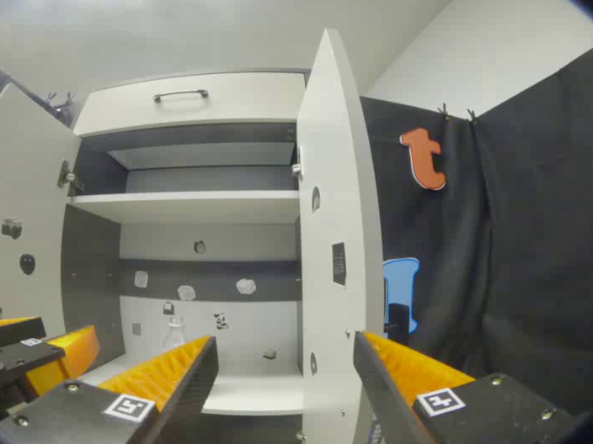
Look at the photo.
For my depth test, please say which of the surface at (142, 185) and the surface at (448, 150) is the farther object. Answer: The surface at (448, 150)
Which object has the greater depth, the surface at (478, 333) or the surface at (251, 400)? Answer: The surface at (478, 333)
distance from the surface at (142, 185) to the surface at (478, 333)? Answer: 143 cm
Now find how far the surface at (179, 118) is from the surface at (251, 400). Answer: 71 cm
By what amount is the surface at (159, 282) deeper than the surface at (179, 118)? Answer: 20 cm
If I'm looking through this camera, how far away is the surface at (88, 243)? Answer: 49 cm
